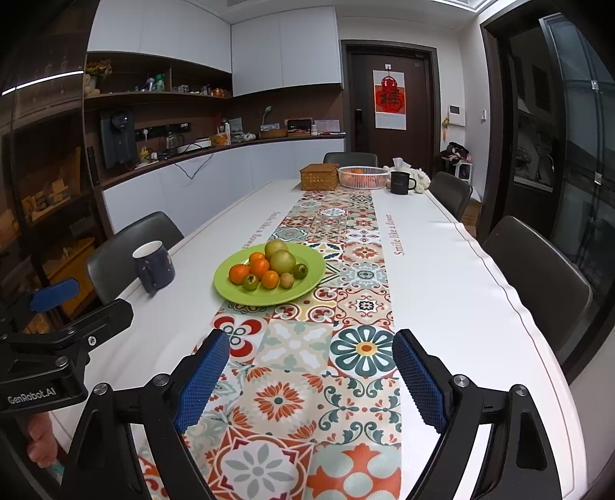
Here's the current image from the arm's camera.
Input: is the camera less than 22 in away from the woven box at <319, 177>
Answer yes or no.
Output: no
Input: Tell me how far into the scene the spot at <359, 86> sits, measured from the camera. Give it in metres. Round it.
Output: That's 1.91 m.
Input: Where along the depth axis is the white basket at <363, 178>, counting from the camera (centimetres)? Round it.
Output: 101 cm, roughly.
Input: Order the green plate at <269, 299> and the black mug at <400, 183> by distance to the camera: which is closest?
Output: The closer one is the green plate.
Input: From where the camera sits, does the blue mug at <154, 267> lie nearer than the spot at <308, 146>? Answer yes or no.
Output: yes
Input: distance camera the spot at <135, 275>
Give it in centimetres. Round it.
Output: Approximately 52 cm.
